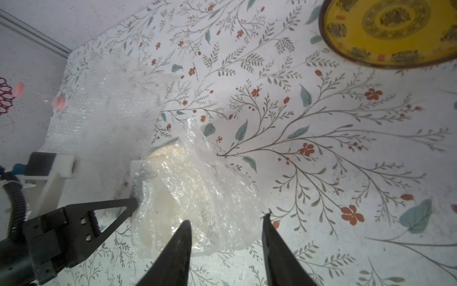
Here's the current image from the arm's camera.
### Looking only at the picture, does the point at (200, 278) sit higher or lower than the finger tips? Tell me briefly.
In the picture, the point at (200, 278) appears lower than the finger tips.

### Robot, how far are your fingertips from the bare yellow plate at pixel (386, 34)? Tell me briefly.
approx 25.2 centimeters

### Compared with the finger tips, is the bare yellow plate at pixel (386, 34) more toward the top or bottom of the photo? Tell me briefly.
The bare yellow plate at pixel (386, 34) is closer to the top edge than the finger tips.

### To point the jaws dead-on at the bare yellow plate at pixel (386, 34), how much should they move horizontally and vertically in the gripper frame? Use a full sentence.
It's 17.6 centimeters to the right and 10.7 centimeters up in the gripper's frame.

